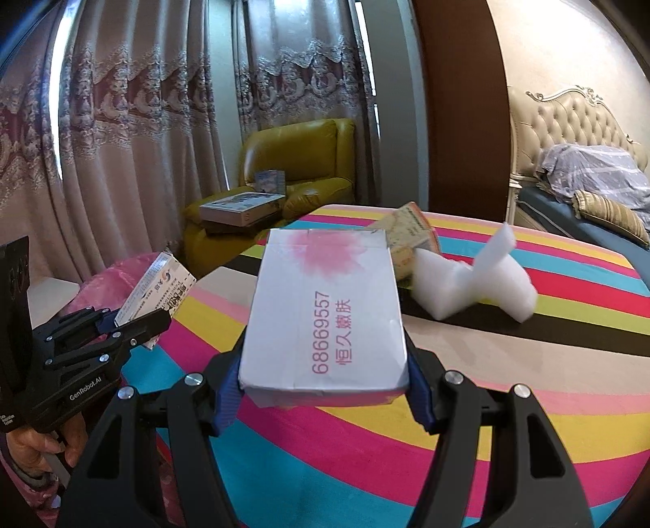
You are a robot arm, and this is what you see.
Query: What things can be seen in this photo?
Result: There is a white box, a crumpled white tissue, other small boxes, a striped cloth, black grippers, an armchair, curtains and a bed with pillows.
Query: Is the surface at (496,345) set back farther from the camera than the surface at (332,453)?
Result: yes
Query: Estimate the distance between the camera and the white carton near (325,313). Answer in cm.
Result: 10.3 cm
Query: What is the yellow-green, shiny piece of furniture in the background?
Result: An armchair
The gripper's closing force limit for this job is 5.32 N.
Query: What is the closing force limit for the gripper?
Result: 5.32 N
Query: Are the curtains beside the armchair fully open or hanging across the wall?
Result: The curtains are hanging down across most of the wall, with narrow gaps of light between them.
